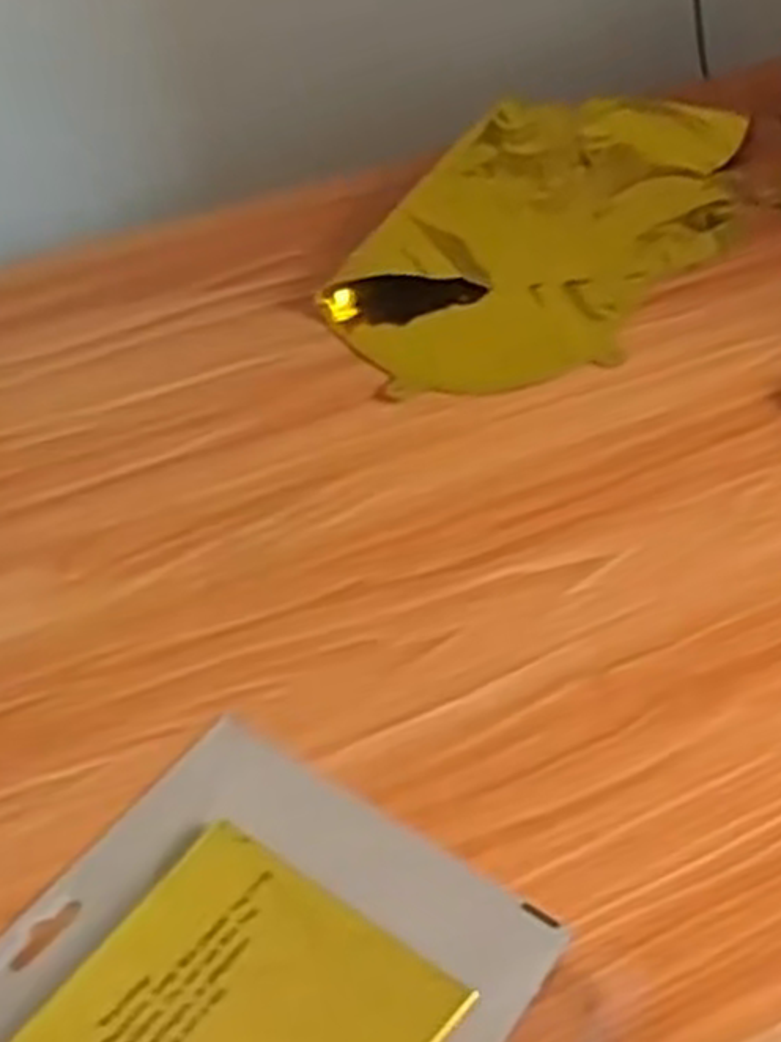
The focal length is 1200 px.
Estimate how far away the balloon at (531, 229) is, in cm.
68.3
